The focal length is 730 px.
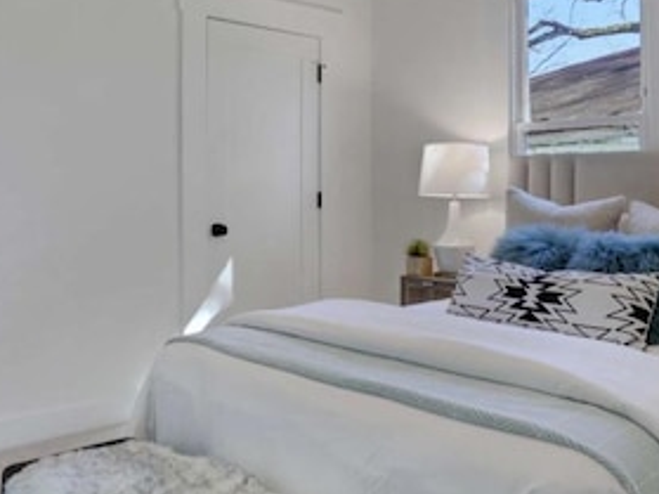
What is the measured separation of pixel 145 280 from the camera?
3.85 metres

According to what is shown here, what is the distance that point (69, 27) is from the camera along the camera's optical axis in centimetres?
351

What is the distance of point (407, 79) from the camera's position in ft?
14.7

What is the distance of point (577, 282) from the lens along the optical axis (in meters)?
2.45

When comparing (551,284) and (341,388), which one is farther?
(551,284)

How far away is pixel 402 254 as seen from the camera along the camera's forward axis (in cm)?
459

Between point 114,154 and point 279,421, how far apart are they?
2220 mm

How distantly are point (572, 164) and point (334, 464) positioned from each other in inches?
90.2

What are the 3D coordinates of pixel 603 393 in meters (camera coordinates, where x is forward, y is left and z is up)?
(1.59, -0.60, -0.32)

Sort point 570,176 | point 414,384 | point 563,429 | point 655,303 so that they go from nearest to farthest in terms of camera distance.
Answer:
point 563,429 < point 414,384 < point 655,303 < point 570,176

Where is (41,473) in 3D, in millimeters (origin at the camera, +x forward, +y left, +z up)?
(1935, 717, -565)

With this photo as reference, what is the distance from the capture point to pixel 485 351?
186 cm

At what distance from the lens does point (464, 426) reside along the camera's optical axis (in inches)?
61.9

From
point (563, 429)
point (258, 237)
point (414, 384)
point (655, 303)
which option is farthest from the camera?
point (258, 237)

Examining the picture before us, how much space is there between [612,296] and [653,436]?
93cm

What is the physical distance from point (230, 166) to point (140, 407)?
189cm

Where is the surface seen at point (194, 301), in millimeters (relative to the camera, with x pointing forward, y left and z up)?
(4031, 713, -284)

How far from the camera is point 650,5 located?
3.26 m

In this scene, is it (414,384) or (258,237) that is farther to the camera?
(258,237)

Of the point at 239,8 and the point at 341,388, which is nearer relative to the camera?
the point at 341,388

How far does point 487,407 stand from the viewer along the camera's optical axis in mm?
1611

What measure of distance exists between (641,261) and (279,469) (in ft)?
4.71

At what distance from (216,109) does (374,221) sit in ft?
4.35
